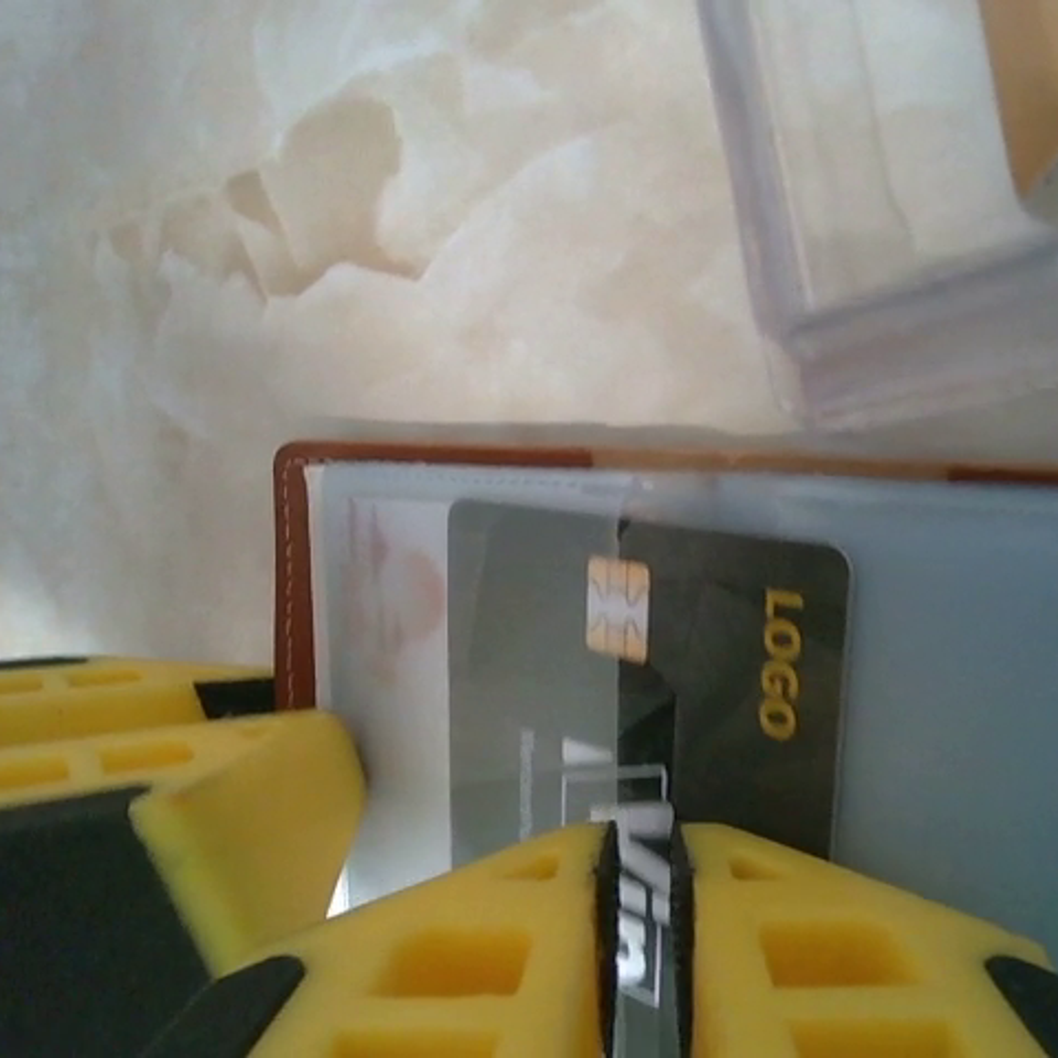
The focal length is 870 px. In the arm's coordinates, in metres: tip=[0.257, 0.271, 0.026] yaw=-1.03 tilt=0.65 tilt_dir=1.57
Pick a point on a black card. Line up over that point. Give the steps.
Black card: pixel (708, 640)
Where the gripper would land: (681, 839)
Error right in the image: about 0.004 m
Error up in the image: about 0.024 m
Image right, in the arm's axes = (cos(yaw), sin(yaw)) = (cos(-1.03), sin(-1.03)) = (0.515, -0.857)
Image up, in the arm's axes = (-sin(yaw), cos(yaw)) = (0.857, 0.515)
Move = error right * image right + error up * image up = 0.004 * (0.515, -0.857) + 0.024 * (0.857, 0.515) = (0.023, 0.009) m
Target = tip + move = (0.257, 0.271) + (0.023, 0.009) = (0.280, 0.280) m
Distance to move = sqrt(0.023^2 + 0.009^2) = 0.025 m
Lined up before moving (within 0.02 m)? 0.025 >= 0.02, so no
